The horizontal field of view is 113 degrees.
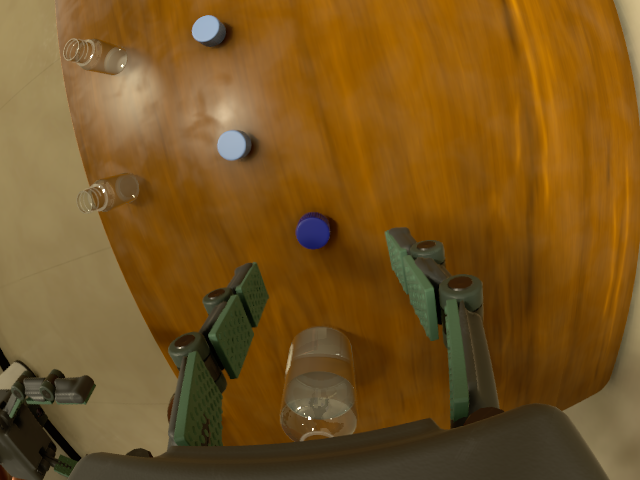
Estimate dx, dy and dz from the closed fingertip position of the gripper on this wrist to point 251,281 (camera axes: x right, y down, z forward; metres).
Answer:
(-0.039, 0.001, 0.001)

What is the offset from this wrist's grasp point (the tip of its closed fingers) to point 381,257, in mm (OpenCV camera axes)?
(52, -5, 116)

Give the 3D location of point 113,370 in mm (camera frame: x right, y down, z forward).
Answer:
(-1010, 638, 1280)

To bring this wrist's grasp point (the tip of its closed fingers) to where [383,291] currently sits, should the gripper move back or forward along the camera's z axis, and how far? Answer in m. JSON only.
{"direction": "forward", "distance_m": 0.127}

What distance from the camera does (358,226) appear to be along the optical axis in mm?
277

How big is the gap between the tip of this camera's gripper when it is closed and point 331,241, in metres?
0.11

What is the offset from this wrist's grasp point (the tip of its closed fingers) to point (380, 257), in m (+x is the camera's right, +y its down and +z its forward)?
(0.051, -0.005, 0.116)

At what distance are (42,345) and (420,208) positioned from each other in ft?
6.59

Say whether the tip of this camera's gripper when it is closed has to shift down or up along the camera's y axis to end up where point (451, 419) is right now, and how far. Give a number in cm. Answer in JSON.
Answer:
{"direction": "down", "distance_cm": 2.3}

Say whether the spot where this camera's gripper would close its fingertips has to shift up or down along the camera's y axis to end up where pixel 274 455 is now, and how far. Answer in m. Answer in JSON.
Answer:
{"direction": "down", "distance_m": 0.016}

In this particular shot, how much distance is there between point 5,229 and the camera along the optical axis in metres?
1.06

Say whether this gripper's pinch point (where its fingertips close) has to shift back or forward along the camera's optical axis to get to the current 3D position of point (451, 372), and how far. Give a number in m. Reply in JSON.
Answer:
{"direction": "back", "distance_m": 0.093}

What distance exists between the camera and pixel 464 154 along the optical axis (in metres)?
0.25

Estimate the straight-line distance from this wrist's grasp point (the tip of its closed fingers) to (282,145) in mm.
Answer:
135

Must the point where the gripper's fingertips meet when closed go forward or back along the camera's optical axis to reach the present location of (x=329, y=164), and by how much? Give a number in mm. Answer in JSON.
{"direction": "forward", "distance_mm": 92}

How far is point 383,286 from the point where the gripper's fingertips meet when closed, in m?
0.14

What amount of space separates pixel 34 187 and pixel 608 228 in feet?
5.67

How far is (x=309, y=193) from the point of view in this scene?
0.27m

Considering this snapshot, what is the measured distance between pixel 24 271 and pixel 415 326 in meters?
1.76

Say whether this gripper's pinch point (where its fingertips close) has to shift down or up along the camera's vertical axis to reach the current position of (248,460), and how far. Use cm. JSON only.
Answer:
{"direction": "down", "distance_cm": 1.6}
